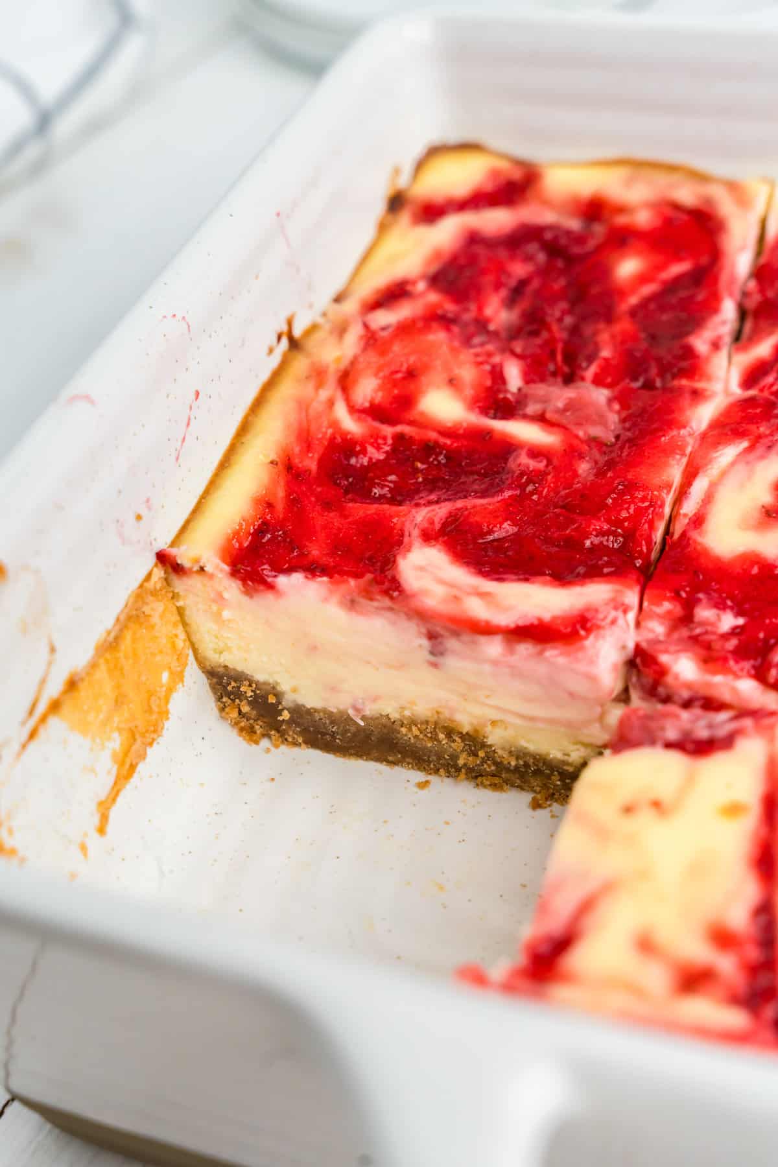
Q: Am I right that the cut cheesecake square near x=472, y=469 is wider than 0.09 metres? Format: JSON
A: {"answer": false}
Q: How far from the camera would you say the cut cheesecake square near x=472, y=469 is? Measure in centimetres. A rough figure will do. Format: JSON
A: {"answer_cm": 25}
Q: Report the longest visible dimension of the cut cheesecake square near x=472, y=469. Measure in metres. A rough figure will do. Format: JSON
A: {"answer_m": 0.09}
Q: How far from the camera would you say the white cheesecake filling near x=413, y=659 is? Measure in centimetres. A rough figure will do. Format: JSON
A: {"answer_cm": 24}
